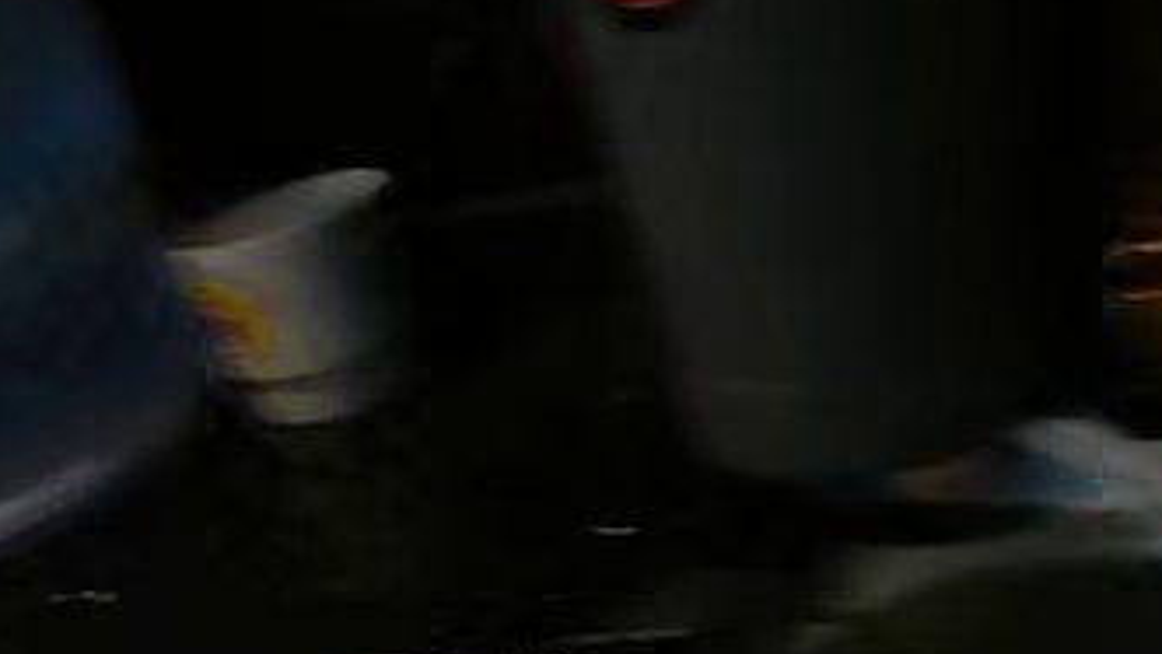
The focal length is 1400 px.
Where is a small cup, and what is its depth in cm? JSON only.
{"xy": [292, 295], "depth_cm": 53.0}
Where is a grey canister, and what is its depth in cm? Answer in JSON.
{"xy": [817, 82], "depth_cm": 33.1}
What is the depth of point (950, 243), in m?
0.351
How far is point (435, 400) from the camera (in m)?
0.536
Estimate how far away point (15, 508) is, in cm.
54.9
